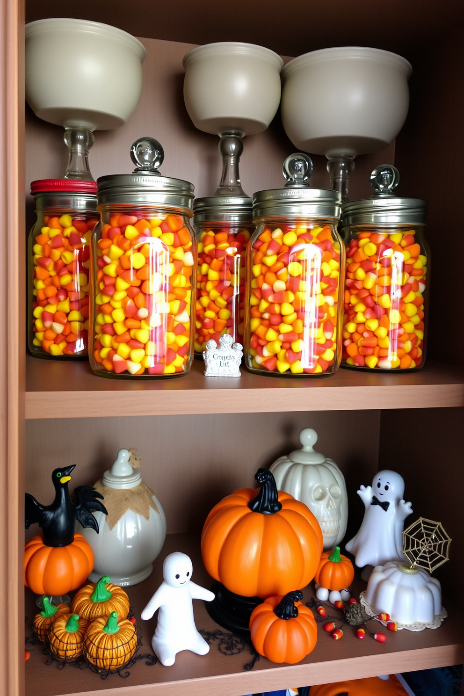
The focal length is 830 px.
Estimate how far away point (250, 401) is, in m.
0.785
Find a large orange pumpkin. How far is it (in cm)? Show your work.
Location: (261, 541)
Edges: (204, 527), (319, 555)
Size in the image = sqrt((319 - 204)^2 + (555 - 527)^2) = 118 px
Physical size ≈ 12.6 cm
Distance from the camera = focal length * physical size / size in the image = 830 * 12.6 / 118 = 88.6 cm
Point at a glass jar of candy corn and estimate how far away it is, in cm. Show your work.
Location: (143, 271)
Edges: (141, 378), (145, 138)
Size in the image = sqrt((145 - 141)^2 + (378 - 138)^2) = 240 px
Physical size ≈ 23.4 cm
Distance from the camera = focal length * physical size / size in the image = 830 * 23.4 / 240 = 80.9 cm
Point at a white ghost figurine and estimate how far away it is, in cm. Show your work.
Location: (177, 611)
Edges: (172, 664), (178, 551)
Size in the image = sqrt((178 - 172)^2 + (664 - 551)^2) = 113 px
Physical size ≈ 11.5 cm
Distance from the camera = focal length * physical size / size in the image = 830 * 11.5 / 113 = 84.5 cm
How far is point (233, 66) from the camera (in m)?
0.900
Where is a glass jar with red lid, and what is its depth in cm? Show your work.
Location: (60, 268)
Edges: (55, 357), (65, 179)
Size in the image = sqrt((65 - 55)^2 + (357 - 179)^2) = 178 px
Physical size ≈ 19.0 cm
Distance from the camera = focal length * physical size / size in the image = 830 * 19.0 / 178 = 88.6 cm
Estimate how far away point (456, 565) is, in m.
0.917
